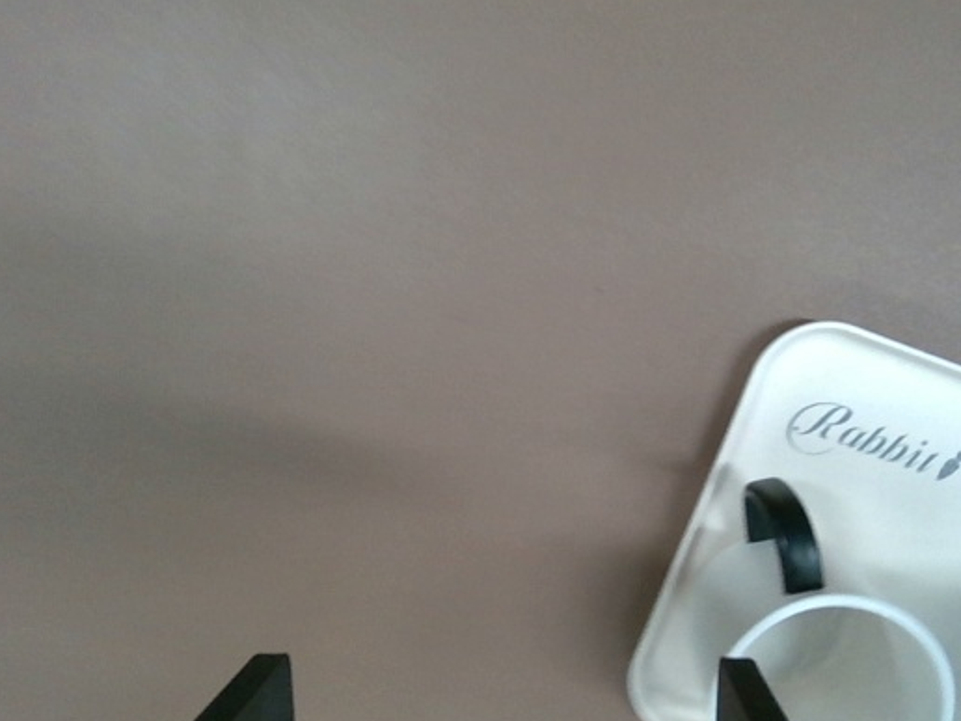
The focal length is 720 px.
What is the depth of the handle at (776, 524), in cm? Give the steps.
Real size ≈ 5.0 cm
Edges: (762, 479), (800, 594)
Size in the image = √((800 − 762)² + (594 − 479)²) = 121 px
Distance = focal length × real size / size in the image = 720 × 5.0 / 121 = 29.8 cm
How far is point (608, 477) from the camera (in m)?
0.352
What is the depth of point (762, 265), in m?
0.331
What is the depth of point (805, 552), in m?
0.280
